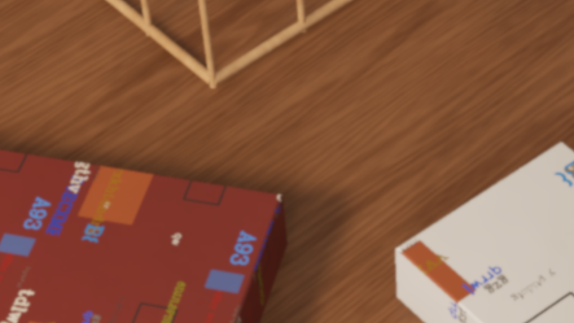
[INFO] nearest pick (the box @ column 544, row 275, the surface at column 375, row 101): the box @ column 544, row 275
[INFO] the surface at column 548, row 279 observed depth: 673 millimeters
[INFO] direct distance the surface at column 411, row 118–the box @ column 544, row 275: 123 millimeters
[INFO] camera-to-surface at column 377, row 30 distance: 813 millimeters
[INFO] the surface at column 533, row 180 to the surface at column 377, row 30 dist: 135 millimeters
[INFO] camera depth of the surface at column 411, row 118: 775 millimeters
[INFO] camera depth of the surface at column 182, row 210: 707 millimeters
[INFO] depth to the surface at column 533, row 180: 707 millimeters
